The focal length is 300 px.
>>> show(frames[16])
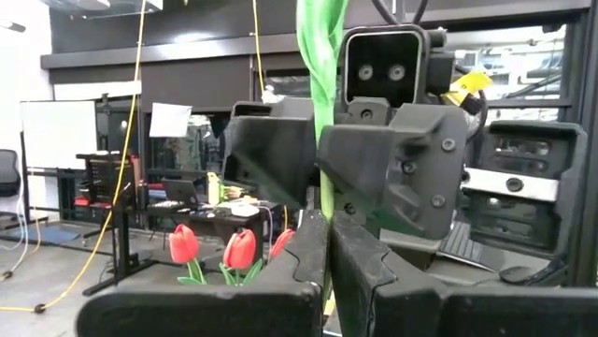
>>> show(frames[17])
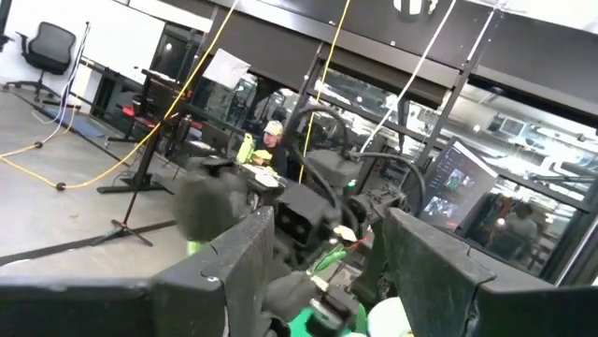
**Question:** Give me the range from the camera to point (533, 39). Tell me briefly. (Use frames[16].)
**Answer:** The distance from the camera to point (533, 39) is 2.93 meters.

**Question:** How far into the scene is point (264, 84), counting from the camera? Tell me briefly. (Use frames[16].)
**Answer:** Looking through the camera, point (264, 84) is about 3.45 meters away.

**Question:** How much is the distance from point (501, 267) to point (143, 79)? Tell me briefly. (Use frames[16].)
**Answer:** The distance of point (501, 267) from point (143, 79) is about 3.93 meters.

